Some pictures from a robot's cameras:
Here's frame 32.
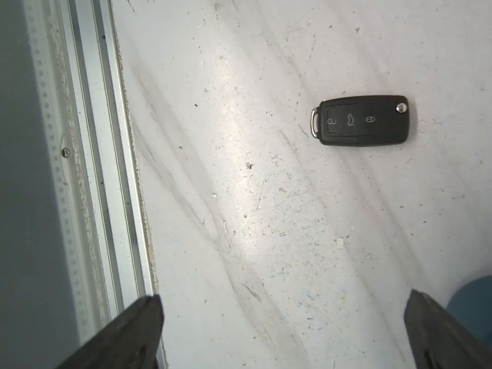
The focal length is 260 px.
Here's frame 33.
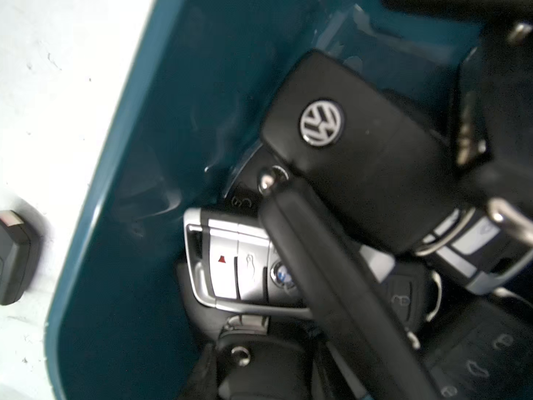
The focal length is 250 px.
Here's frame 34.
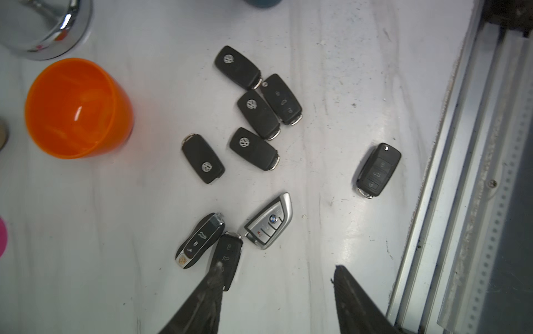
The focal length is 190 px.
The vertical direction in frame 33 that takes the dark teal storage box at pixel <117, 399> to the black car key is up.
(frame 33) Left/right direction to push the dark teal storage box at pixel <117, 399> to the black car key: left.
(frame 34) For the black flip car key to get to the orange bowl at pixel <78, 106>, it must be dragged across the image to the left.
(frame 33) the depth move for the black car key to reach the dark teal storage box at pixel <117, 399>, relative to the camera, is closer
